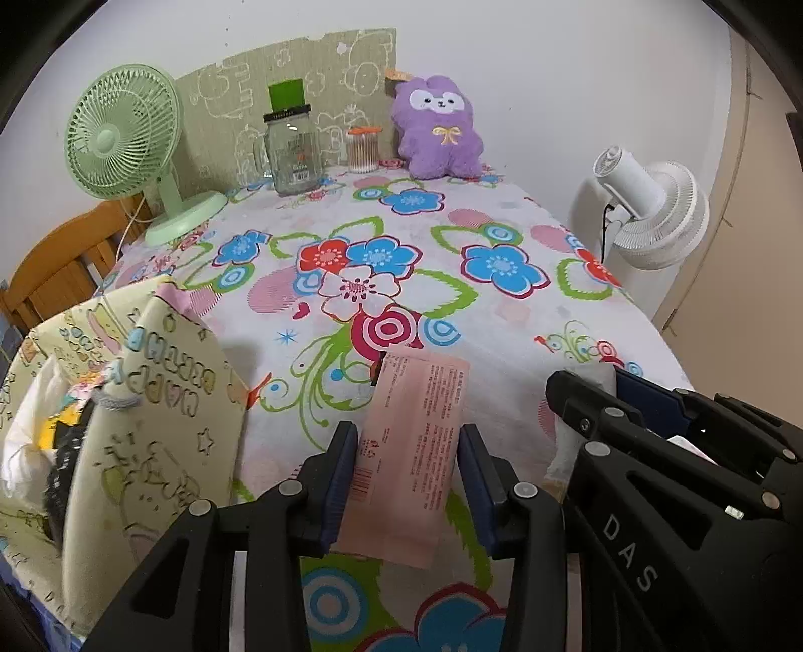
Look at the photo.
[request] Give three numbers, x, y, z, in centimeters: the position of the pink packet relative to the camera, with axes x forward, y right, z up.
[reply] (11.8, 0.1, -3.5)
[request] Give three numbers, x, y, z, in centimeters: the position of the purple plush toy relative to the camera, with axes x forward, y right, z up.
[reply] (37.7, 4.4, 35.9)
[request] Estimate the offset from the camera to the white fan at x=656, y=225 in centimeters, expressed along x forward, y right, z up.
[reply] (43.6, 51.7, 25.8)
